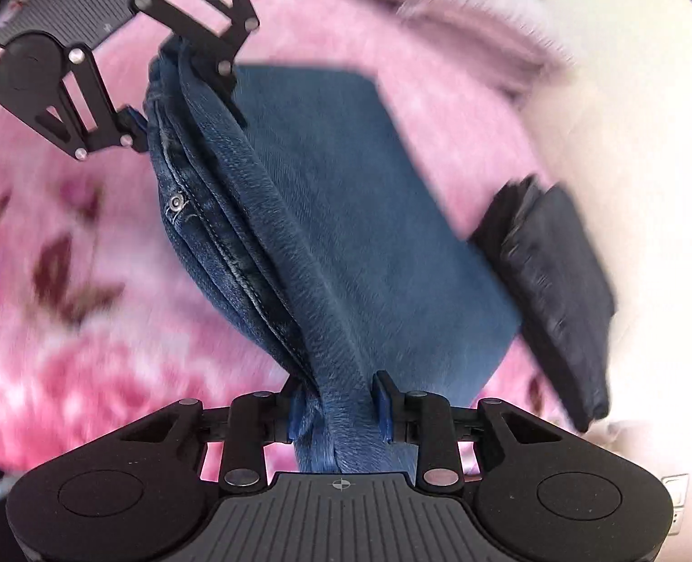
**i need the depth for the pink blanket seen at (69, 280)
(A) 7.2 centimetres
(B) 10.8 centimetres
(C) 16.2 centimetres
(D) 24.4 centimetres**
C

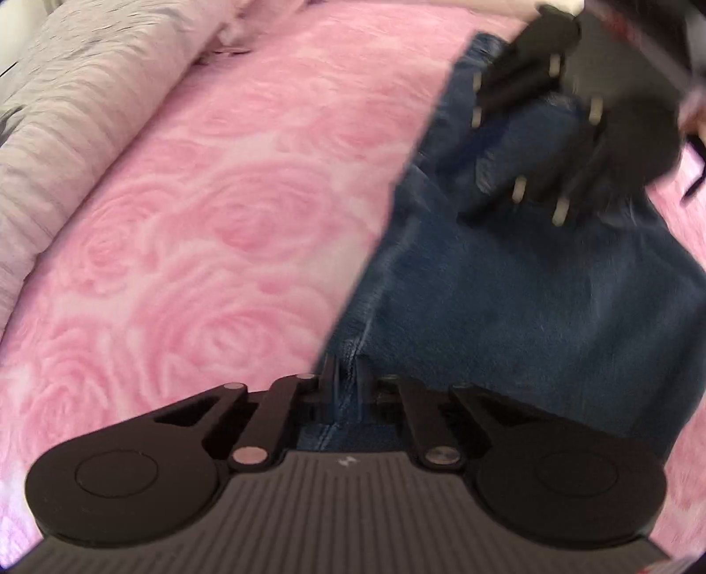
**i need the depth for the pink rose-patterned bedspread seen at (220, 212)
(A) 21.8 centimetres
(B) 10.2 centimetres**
A

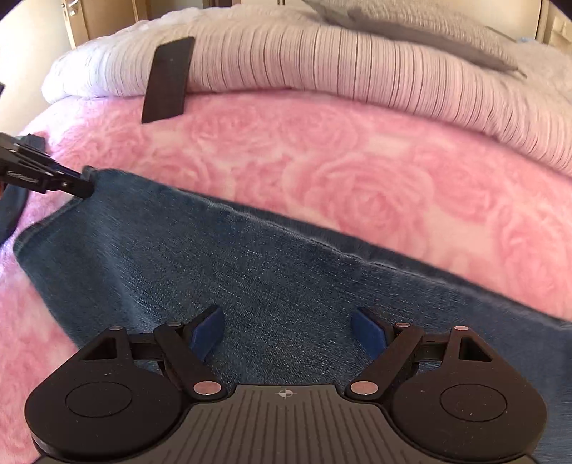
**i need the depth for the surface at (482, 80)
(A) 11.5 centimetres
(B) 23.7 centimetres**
B

